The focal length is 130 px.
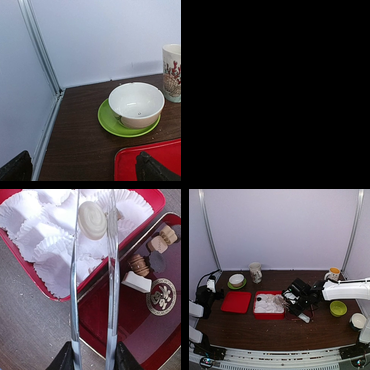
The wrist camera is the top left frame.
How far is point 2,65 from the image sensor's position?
232 mm

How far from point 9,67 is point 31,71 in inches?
3.75

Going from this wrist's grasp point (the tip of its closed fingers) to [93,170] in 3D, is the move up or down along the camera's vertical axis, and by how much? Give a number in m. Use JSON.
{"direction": "down", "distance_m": 0.091}

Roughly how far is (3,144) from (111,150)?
8.42 inches

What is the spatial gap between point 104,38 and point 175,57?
0.817 ft

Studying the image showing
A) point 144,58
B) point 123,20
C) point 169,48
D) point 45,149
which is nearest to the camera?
point 45,149

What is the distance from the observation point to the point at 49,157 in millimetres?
238

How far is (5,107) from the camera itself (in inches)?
8.76

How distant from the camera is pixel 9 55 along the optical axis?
0.257 m

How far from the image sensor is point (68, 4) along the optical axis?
0.351 m

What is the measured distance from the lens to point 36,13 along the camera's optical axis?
1.191 feet

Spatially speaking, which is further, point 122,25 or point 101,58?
point 101,58

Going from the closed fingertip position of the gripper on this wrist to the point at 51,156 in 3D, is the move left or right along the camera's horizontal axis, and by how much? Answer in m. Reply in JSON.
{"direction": "left", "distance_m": 0.078}

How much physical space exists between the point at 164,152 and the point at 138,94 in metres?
0.146

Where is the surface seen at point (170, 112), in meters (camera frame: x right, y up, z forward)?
(0.202, -0.054, 0.271)

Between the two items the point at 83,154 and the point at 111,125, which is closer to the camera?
the point at 83,154

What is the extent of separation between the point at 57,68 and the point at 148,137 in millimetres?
391

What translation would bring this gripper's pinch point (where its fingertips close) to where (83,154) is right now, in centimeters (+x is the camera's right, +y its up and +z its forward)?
(-0.9, -7.4, 14.4)

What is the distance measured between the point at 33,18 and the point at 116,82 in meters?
0.374

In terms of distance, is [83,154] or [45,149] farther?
[45,149]

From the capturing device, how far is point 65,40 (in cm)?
41.7

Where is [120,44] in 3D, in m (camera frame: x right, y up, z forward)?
(0.105, 0.161, 0.419)

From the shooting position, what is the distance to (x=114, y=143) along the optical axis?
24.3 cm

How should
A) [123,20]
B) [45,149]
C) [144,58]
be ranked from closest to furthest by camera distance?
[45,149]
[123,20]
[144,58]

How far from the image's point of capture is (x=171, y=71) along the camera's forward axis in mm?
258

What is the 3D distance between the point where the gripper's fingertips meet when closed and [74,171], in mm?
151

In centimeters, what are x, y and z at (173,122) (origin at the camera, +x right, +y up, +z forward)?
(19.6, -7.1, 24.7)
